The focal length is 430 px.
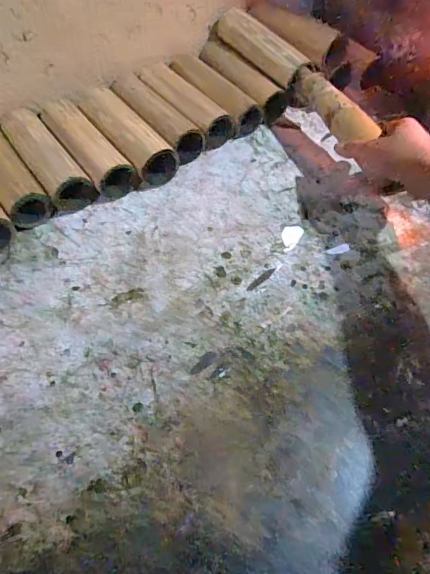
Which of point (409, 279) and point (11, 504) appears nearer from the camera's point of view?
point (11, 504)

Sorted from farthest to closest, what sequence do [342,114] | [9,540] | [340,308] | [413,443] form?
[342,114]
[340,308]
[413,443]
[9,540]

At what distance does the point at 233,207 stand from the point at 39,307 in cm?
26.6

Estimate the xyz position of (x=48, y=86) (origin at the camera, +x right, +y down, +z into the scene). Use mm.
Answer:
(-235, -281, 588)

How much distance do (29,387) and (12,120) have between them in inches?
14.72

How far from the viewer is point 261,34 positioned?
0.62m

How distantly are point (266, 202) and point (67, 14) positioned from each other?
365 millimetres

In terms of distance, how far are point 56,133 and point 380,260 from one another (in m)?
0.45

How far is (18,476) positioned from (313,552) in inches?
9.93

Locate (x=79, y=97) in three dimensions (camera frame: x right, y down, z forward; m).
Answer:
(-0.197, -0.276, 0.608)

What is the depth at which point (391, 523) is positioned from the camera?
35.5 cm

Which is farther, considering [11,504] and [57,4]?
[57,4]

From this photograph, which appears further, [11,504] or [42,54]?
[42,54]

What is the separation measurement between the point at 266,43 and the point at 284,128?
12.4 centimetres

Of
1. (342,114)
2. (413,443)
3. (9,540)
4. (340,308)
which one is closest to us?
(9,540)

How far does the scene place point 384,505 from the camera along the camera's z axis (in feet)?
1.19

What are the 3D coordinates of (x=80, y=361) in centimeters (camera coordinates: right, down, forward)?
(-13.7, 7.5, 43.5)

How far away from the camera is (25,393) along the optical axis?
414 millimetres

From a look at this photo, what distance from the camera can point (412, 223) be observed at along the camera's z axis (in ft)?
1.78

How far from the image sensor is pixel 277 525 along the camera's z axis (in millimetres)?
351

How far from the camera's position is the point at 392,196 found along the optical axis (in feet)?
1.85

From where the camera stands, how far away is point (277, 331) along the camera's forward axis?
456mm

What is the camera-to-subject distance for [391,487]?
0.37 meters
